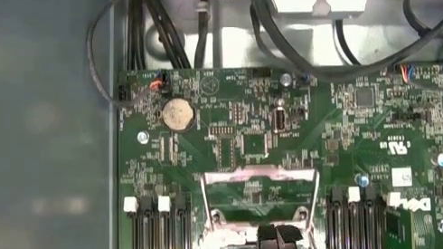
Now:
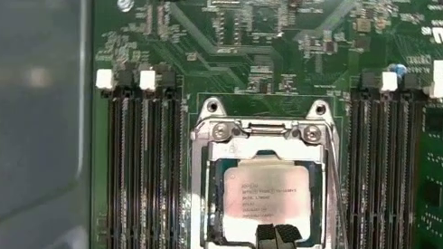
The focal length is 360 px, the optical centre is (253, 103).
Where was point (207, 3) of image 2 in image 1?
[208, 133]
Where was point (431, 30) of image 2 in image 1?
[387, 144]
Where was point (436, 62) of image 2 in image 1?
[393, 170]
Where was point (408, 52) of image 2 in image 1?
[370, 163]
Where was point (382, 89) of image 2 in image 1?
[349, 200]
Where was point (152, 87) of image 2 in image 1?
[167, 209]
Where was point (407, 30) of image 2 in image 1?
[368, 145]
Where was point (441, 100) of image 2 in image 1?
[395, 208]
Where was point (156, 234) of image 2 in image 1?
out of view
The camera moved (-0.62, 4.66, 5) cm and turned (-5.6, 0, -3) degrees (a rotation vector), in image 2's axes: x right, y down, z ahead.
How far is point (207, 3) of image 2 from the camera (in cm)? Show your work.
Same point in image 1: (208, 133)
Lens distortion: small
With the camera's turn undone = (208, 133) rotated by (5.6, 0, 3) degrees = (208, 95)
Disparity in y = 95 − 3 = 92 px
Pixels from centre = 95 − 103 = -8 px
Depth = (focal length × move down − pixels from centre × move ahead) ÷ disparity = (360 × 4.66 − (-8) × 5) ÷ 92 = (1677.6 − (-40)) ÷ 92 = 1717.6 ÷ 92 = 18.7 cm
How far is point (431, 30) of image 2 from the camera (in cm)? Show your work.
Same point in image 1: (387, 144)
Lens distortion: small
With the camera's turn undone = (387, 144) rotated by (5.6, 0, 3) degrees = (385, 116)
Disparity in y = 116 − 30 = 86 px
Pixels from centre = 116 − 103 = 13 px
Depth = (focal length × move down − pixels from centre × move ahead) ÷ disparity = (360 × 4.66 − 13 × 5) ÷ 86 = (1677.6 − 65) ÷ 86 = 1612.6 ÷ 86 = 18.8 cm
